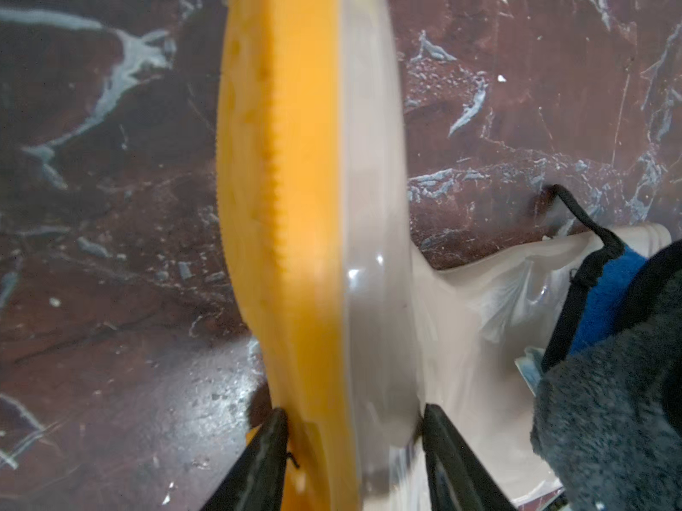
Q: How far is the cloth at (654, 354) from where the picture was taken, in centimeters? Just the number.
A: 9.1
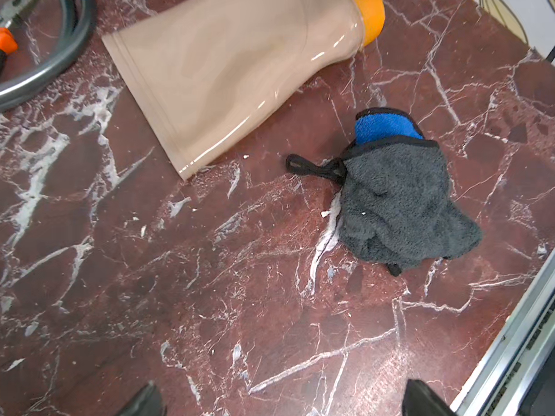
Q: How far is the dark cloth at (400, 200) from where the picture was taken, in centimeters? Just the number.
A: 24.8
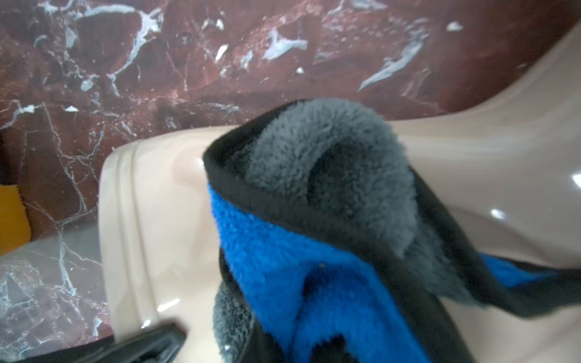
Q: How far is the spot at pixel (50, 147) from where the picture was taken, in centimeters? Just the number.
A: 18.4
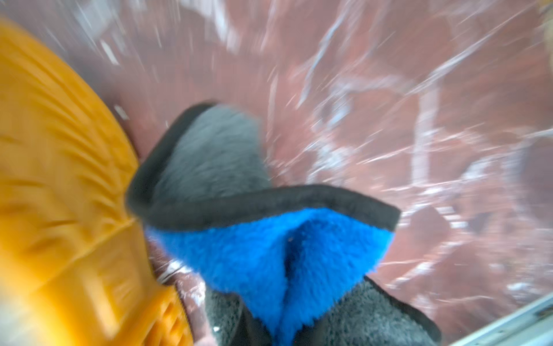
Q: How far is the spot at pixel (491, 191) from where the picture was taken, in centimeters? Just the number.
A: 18.5
